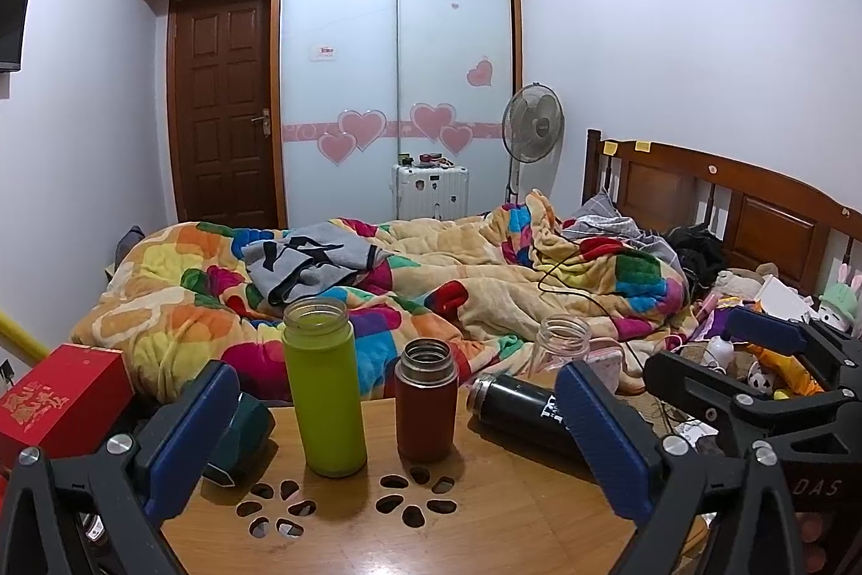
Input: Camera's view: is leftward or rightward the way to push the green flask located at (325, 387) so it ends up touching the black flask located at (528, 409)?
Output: rightward
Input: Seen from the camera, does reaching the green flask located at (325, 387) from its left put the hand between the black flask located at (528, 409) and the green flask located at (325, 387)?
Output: no
